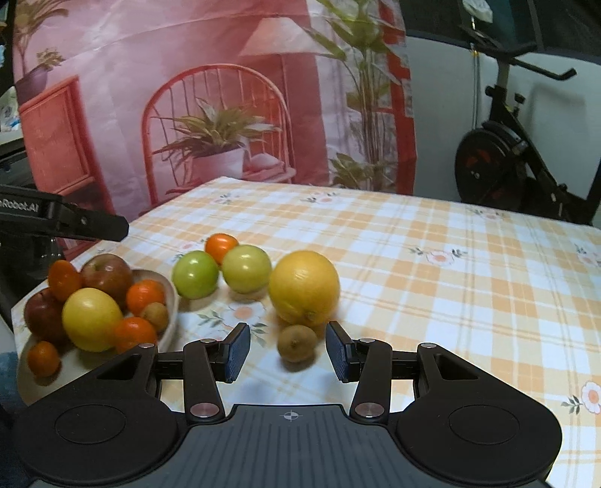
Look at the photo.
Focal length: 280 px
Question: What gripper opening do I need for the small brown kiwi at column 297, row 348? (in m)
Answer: roughly 0.027 metres

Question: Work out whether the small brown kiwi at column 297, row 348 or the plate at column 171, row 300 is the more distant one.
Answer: the plate

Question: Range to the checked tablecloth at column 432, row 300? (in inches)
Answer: roughly 8.6 inches

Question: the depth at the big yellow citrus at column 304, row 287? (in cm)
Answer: roughly 19.3 centimetres

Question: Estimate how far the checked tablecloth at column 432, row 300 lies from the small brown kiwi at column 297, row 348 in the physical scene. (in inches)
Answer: roughly 5.0 inches

